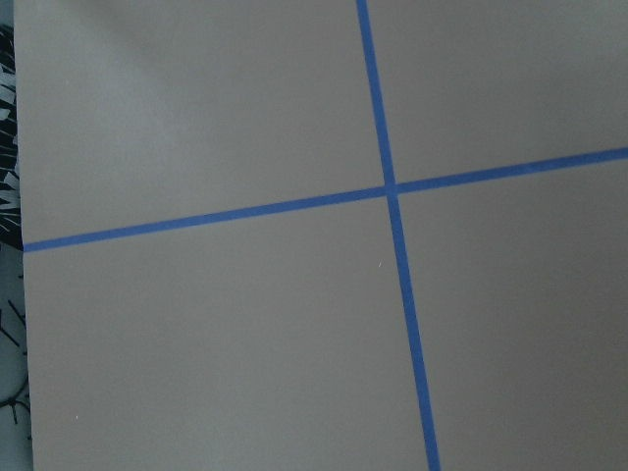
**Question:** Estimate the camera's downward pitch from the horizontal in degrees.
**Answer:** 77 degrees

